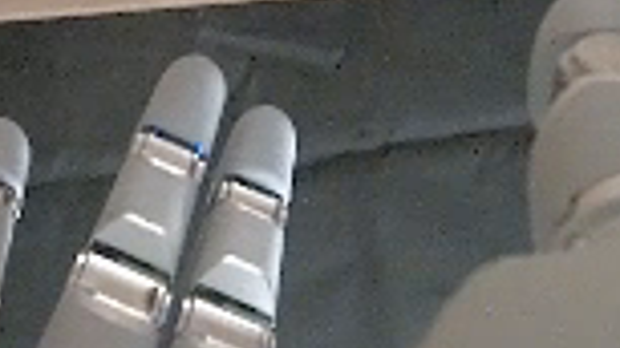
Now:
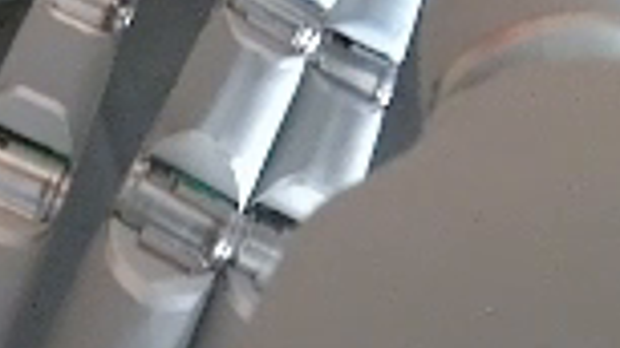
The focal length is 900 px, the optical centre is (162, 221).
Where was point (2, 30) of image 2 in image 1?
hidden
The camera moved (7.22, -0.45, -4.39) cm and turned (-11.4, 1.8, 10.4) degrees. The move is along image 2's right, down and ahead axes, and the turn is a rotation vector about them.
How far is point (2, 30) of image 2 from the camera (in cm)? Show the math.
In image 1: hidden, so can't triangulate
Depth: about 61.5 cm
